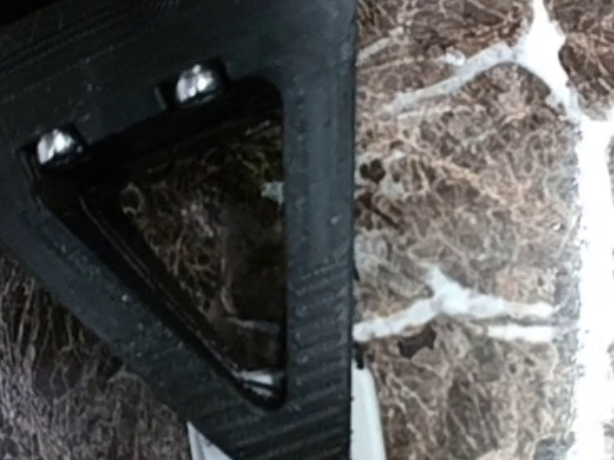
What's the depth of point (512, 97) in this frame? 131 mm.
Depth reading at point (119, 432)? 123 mm.
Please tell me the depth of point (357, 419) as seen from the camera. 99 mm.
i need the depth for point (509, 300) 120 mm.
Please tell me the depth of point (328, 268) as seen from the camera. 80 mm.
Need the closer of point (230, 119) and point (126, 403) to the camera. Point (230, 119).
